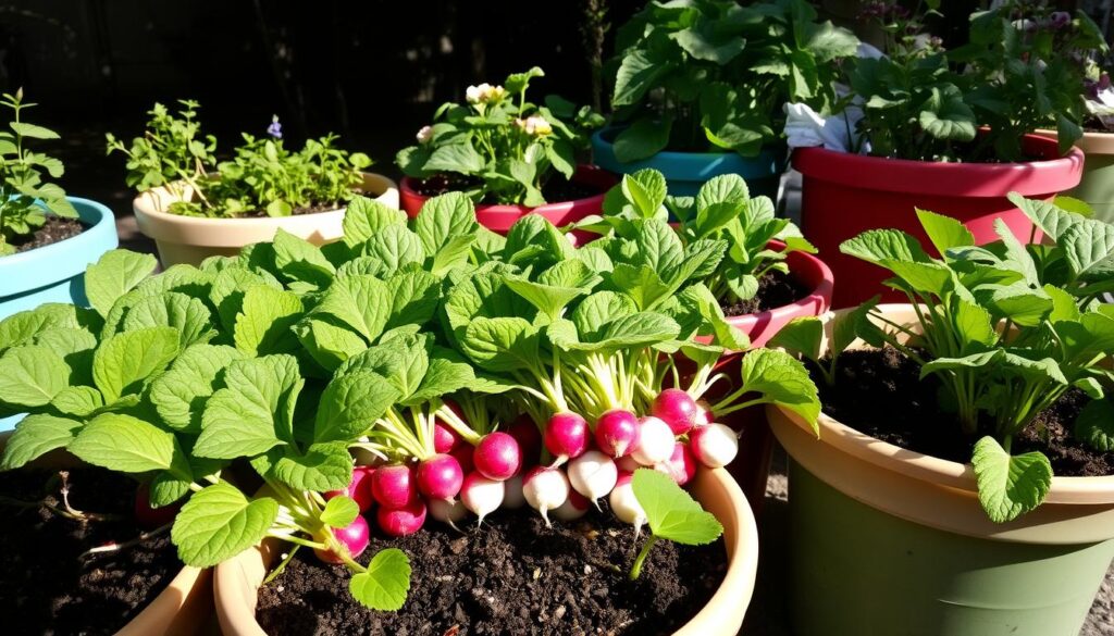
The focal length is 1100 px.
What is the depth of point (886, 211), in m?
1.209
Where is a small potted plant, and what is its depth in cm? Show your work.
Location: (238, 187)
Edge pixels: (127, 183), (397, 194)
Size in the image = √((397 − 127)² + (194 − 183)²) = 270 px
True size ≈ 33.9 cm
Distance = focal length × true size / size in the image = 1100 × 33.9 / 270 = 138.1 cm
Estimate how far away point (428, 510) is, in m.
0.873
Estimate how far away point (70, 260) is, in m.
1.161
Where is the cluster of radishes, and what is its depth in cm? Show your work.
Location: (529, 479)
Edge pixels: (325, 496), (733, 433)
Size in the image = √((733 − 325)² + (496 − 433)²) = 413 px
True size ≈ 32.0 cm
Distance = focal length × true size / size in the image = 1100 × 32.0 / 413 = 85.2 cm
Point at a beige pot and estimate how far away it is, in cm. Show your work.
Location: (238, 231)
Edge pixels: (140, 231), (397, 209)
Size in the image = √((397 − 140)² + (231 − 209)²) = 258 px
True size ≈ 29.6 cm
Distance = focal length × true size / size in the image = 1100 × 29.6 / 258 = 126.2 cm
